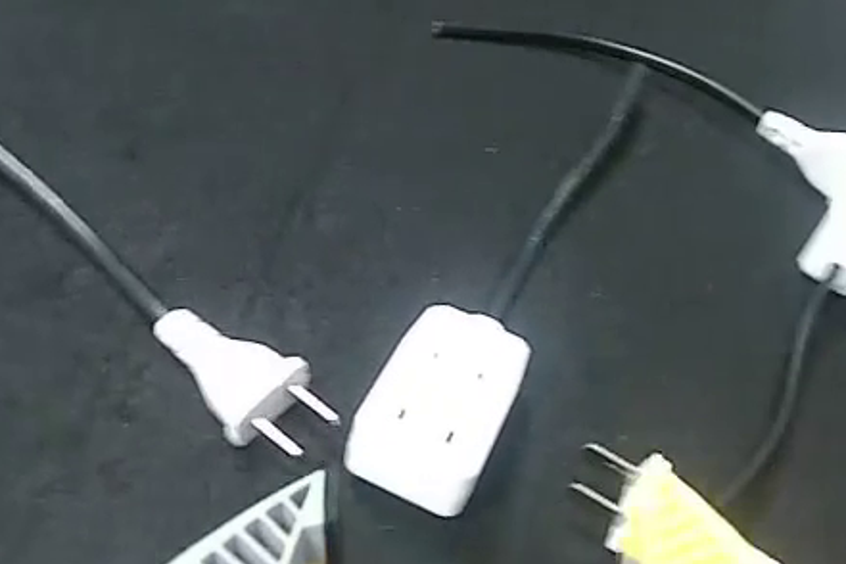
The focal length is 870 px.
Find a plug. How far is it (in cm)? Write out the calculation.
Location: (250, 382)
Endpoints: (205, 402), (278, 353)
Apparent size = √((278 - 205)² + (402 - 353)²) = 88 px
Physical size ≈ 2.1 cm
Distance from the camera = focal length · physical size / apparent size = 870 · 2.1 / 88 = 20.8 cm
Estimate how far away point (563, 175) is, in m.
0.282
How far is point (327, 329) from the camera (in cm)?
23.5
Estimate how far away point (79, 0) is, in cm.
29.7
